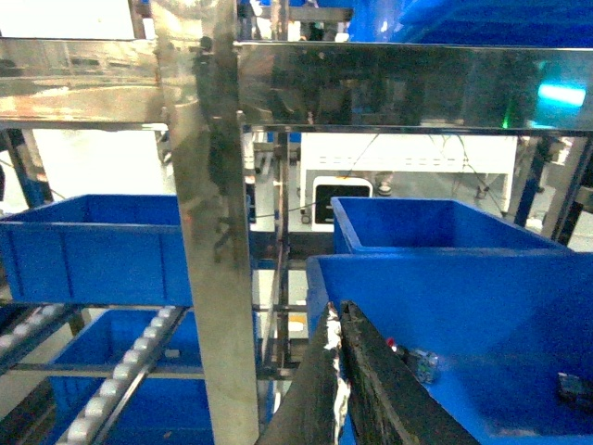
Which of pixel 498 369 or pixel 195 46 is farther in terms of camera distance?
pixel 498 369

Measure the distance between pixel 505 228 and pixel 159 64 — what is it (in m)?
0.774

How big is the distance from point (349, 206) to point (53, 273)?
2.337 ft

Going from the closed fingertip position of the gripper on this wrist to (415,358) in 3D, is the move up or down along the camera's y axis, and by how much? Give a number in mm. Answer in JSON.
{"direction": "down", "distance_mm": 159}

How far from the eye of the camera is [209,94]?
0.554 ft

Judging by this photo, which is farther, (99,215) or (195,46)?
(99,215)

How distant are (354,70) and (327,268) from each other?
1.279ft

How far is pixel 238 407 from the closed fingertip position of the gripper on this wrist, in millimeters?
203

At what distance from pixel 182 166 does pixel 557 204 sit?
1.071 meters

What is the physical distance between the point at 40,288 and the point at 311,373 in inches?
34.90

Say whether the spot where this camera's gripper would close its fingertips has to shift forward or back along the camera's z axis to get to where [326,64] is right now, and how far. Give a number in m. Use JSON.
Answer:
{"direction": "forward", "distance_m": 0.068}

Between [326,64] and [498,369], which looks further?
[498,369]

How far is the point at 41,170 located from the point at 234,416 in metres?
1.032

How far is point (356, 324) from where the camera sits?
87 millimetres

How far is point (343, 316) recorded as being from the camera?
95 millimetres

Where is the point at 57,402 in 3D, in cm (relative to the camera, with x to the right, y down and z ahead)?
(-66.8, 46.4, 100.3)

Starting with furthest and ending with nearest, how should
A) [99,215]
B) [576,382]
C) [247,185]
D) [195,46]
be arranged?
[99,215]
[576,382]
[247,185]
[195,46]

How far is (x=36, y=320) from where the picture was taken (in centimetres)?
71.8

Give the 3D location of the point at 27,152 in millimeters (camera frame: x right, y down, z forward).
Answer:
(-748, -213, 999)

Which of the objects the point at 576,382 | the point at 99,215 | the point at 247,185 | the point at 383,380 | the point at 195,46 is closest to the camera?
the point at 383,380

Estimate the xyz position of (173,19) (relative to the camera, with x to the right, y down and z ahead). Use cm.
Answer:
(-5.6, -9.0, 15.7)

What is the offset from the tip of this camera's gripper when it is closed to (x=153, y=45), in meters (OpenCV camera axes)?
(-0.076, -0.105, 0.064)

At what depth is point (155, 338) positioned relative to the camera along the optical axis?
658 mm

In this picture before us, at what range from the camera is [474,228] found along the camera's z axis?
0.904 m

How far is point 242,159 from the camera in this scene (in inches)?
7.21

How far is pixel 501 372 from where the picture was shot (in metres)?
0.541

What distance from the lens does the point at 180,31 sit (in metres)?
0.158
